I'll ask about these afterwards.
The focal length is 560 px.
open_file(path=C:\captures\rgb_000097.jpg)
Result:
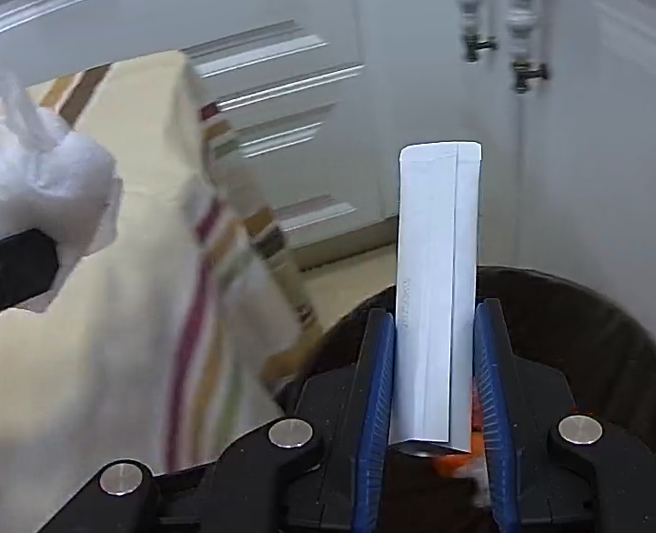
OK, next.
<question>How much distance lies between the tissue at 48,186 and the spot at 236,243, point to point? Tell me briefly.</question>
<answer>Around 8.3 inches, point to point.</answer>
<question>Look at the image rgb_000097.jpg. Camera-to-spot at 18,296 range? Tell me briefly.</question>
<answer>5.4 inches or so.</answer>
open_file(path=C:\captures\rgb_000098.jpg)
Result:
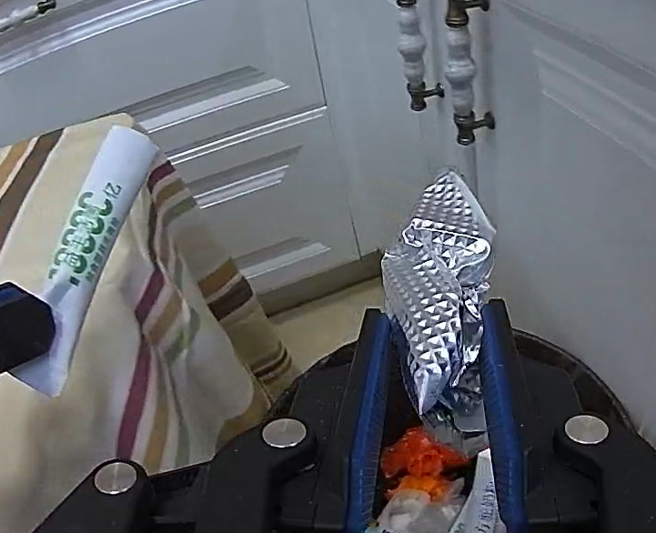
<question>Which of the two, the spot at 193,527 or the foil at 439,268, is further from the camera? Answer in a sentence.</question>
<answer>That would be the foil at 439,268.</answer>
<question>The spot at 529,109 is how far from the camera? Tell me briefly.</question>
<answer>13.0 inches or so.</answer>
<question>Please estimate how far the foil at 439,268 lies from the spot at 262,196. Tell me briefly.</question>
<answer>About 31.0 inches.</answer>
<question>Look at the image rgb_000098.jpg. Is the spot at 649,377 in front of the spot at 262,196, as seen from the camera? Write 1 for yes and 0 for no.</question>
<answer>1</answer>
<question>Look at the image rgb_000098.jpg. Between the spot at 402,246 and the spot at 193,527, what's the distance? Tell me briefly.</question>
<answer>Roughly 3.4 inches.</answer>
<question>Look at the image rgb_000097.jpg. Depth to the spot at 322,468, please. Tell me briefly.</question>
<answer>Estimated at 3.1 inches.</answer>
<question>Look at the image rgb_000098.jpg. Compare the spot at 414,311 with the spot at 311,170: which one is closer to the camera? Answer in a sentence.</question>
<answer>That would be the spot at 414,311.</answer>
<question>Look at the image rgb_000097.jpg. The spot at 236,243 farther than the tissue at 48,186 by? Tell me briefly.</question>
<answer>Around 8.2 inches deeper.</answer>
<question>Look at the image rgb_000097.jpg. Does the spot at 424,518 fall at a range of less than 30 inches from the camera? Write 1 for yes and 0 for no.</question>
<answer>1</answer>
